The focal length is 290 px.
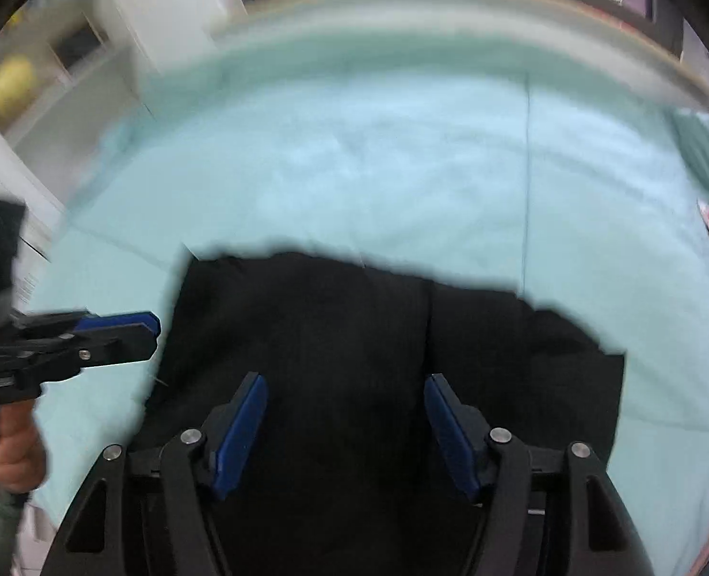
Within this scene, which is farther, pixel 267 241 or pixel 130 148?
pixel 130 148

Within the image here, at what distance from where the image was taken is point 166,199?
47.6 centimetres

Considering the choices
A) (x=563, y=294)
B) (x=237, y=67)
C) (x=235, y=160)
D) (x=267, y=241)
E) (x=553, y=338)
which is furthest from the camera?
(x=237, y=67)

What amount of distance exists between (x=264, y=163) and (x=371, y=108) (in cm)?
21.6

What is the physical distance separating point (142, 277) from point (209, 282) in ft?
0.671

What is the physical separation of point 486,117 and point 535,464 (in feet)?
1.695

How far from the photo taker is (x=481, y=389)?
0.703 ft

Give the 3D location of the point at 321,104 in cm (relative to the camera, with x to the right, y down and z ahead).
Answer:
(-6.3, -36.7, 50.2)

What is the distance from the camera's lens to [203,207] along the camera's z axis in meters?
0.431

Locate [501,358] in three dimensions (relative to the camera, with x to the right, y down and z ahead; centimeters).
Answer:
(12.5, 5.8, 22.2)

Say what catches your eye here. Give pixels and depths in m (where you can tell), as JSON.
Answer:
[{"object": "large black garment", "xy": [372, 328], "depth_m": 0.257}, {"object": "light green bed", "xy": [396, 152], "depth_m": 0.402}, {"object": "yellow ball", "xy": [6, 87]}]

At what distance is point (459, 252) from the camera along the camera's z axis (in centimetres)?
30.8

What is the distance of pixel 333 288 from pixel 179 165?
0.519 m

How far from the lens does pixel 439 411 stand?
9.5cm

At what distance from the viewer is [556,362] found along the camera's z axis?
0.210 meters

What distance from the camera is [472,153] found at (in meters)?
0.376

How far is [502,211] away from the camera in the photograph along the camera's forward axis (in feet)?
1.061

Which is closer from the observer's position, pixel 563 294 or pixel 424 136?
pixel 563 294
